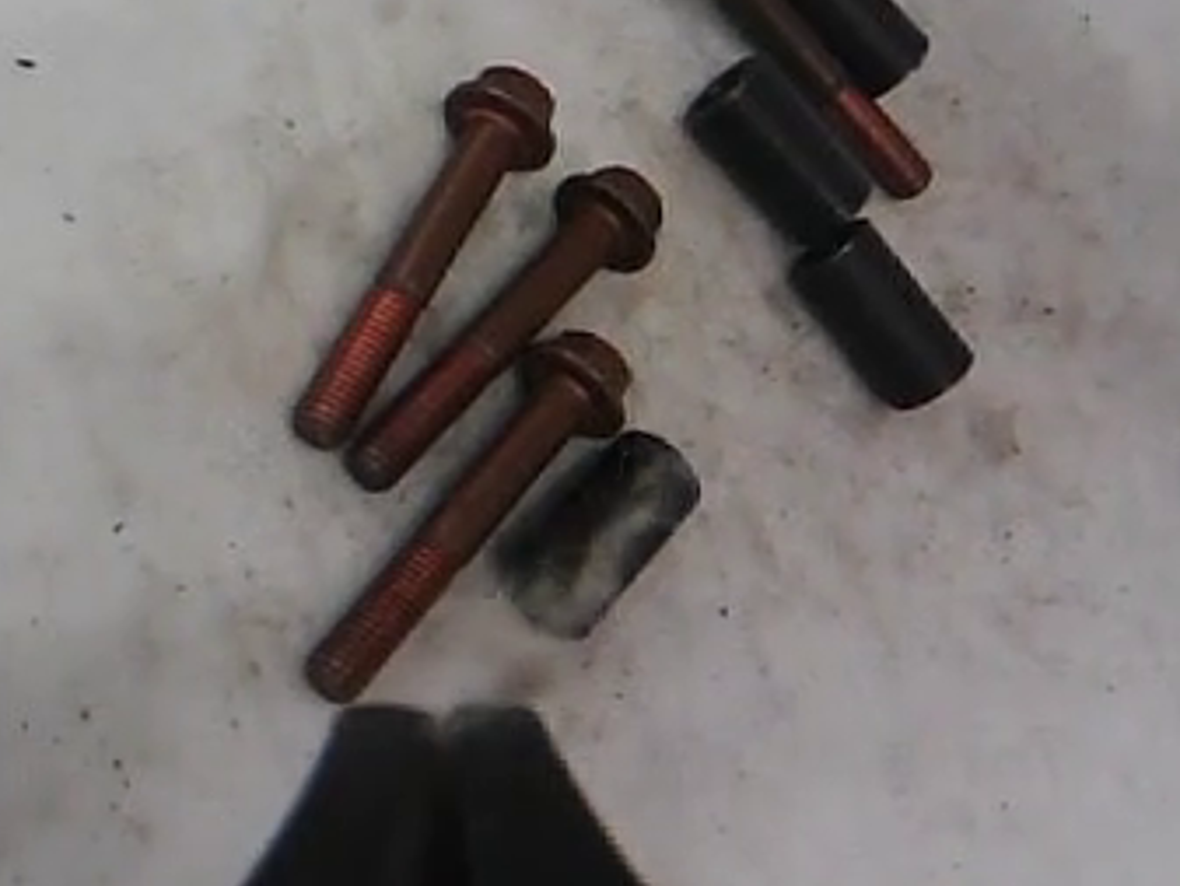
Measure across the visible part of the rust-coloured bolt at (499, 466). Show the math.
Real size ≈ 7.2 cm
Opposite edges: (305, 666), (611, 352)
Apparent size = √((611 - 305)² + (666 - 352)²) = 438 px
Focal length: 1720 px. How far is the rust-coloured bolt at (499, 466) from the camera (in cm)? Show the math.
Depth = focal length × real size / apparent size = 1720 × 7.2 / 438 = 28.3 cm
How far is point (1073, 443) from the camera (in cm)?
35.5
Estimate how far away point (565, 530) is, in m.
0.272
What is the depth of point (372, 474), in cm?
26.7
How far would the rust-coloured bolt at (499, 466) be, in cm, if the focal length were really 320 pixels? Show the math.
Depth = focal length × real size / apparent size = 320 × 7.2 / 438 = 5.3 cm
